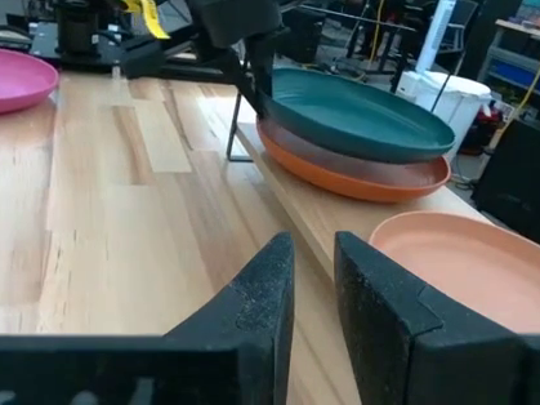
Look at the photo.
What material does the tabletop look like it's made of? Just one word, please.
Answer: Wood
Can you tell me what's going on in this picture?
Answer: A black gripper faces a wooden table with several colorful plates, while another dark robotic arm reaches to the edge of a green plate above an orange one.
Quick one: lateral offset from the jaws to the orange plate at 346,167 (metres)? Roughly is fine. Number only. Count right as positive.
Answer: 0.05
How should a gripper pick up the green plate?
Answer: Pinch its rim and keep it level.
How far does the camera sit from the orange plate at 346,167 (metres)? Roughly is fine. Number only.
Answer: 0.36
